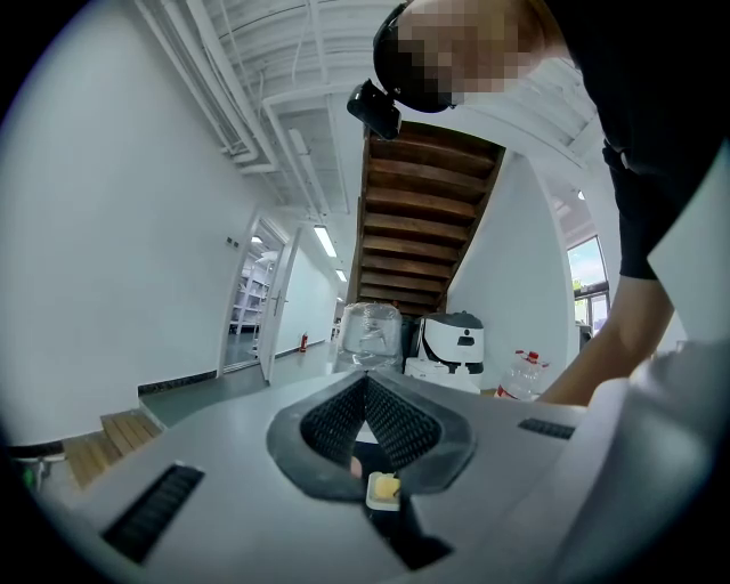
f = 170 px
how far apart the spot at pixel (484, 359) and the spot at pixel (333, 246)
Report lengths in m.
~2.92 m

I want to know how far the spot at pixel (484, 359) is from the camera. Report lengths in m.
~1.30 m

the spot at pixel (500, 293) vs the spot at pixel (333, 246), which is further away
the spot at pixel (333, 246)

